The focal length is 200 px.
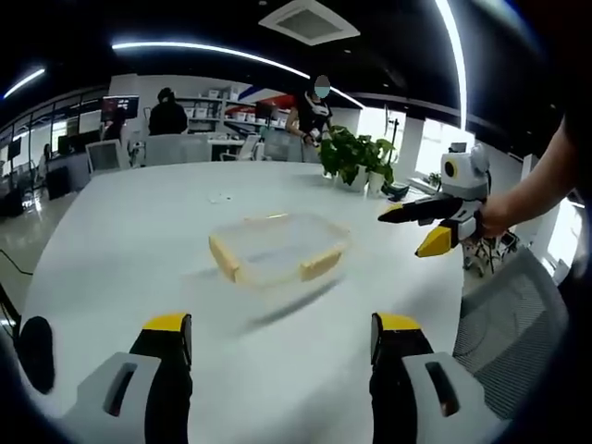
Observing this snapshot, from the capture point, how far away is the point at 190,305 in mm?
192

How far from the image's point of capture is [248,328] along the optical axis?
7.28 inches

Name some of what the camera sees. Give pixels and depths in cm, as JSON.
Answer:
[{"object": "yellow latches", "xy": [319, 265], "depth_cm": 20.4}, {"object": "white counter", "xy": [139, 240], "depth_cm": 27.2}, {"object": "container", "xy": [277, 254], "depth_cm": 32.3}, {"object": "potted plant", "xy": [356, 157], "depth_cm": 74.4}]

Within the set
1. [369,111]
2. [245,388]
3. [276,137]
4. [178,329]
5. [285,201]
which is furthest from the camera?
[369,111]

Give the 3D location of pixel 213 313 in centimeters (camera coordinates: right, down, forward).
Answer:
(-8.7, 10.0, 19.2)

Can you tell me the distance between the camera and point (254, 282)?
168 millimetres

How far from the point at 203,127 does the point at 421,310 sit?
5.863 metres

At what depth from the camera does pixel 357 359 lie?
0.163m

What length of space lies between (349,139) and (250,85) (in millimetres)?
5785

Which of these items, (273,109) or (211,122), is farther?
(211,122)

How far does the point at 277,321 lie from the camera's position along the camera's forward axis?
201 millimetres

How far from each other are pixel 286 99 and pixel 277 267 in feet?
20.177

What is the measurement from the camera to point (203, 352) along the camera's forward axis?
0.475 feet

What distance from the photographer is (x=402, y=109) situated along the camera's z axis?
14.735 feet

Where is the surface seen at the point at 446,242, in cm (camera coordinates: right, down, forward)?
(16.8, 2.0, 16.2)

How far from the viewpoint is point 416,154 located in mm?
4549

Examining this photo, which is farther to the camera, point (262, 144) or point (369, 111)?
point (369, 111)

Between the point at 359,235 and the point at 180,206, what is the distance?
436mm
